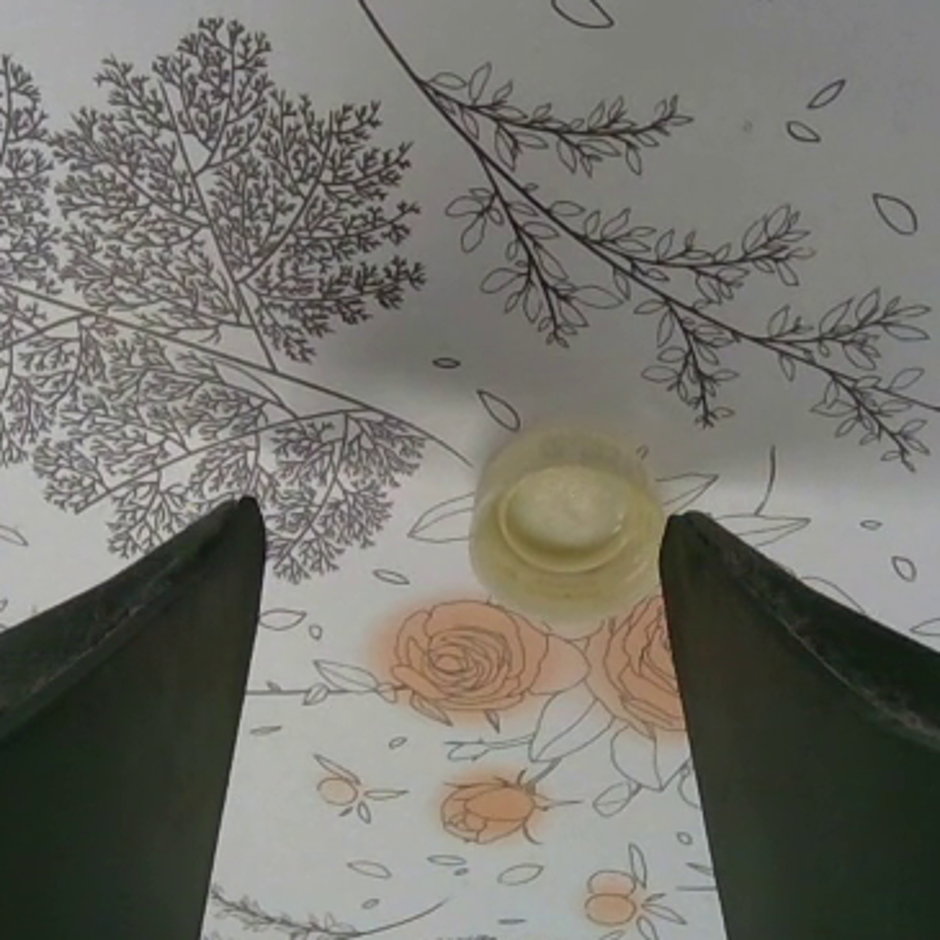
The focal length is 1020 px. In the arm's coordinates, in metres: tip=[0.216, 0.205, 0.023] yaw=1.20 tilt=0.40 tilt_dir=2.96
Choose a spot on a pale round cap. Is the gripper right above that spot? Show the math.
Pale round cap: at (567, 516)
Spot straight below the gripper: (468, 473)
Error right in the image ≈ 0.017 m
Error up in the image ≈ -0.007 m
Image right, in the arm's axes = (cos(yaw), sin(yaw)) = (cos(1.20), sin(1.20)) = (0.362, 0.932)
Image up, in the arm's axes = (-sin(yaw), cos(yaw)) = (-0.932, 0.362)
Move = error right × image right + error up × image up = 0.017 × (0.362, 0.932) + (-0.007) × (-0.932, 0.362) = (0.013, 0.013) m
Goal = tip + move = (0.216, 0.205) + (0.013, 0.013) = (0.229, 0.218) m
Length of the move = √(0.013² + 0.013²) = 0.018 m
Lined up (within 0.02 m)? 0.018 < 0.02, so yes
